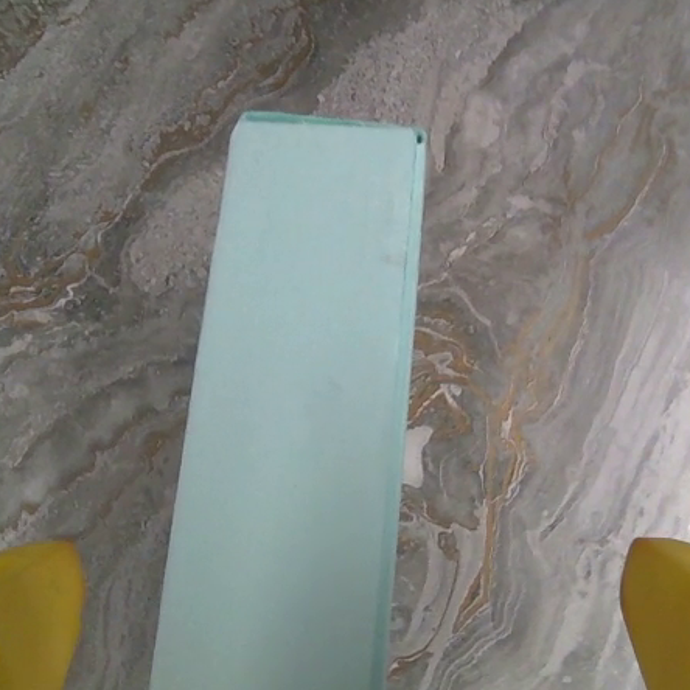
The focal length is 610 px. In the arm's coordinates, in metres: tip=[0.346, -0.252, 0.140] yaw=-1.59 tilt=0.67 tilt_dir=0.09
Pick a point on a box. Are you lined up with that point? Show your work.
Box: pixel (303, 442)
Going straight down, the gripper lands at: (359, 563)
Gap right in the picture ≈ -0.010 m
Gap up in the picture ≈ 0.022 m
Picture right, in the arm's axes = (cos(yaw), sin(yaw)) = (cos(-1.59), sin(-1.59)) = (-0.019, -1.000)
Picture up, in the arm's axes = (-sin(yaw), cos(yaw)) = (1.000, -0.019)
Move = gap right * picture right + gap up * picture up = -0.010 * (-0.019, -1.000) + 0.022 * (1.000, -0.019) = (0.022, 0.010) m
Target = tip + move = (0.346, -0.252) + (0.022, 0.010) = (0.368, -0.242) m
Length of the move = sqrt(0.022^2 + 0.010^2) = 0.024 m
Lined up (within 0.02 m)? 0.024 >= 0.02, so no
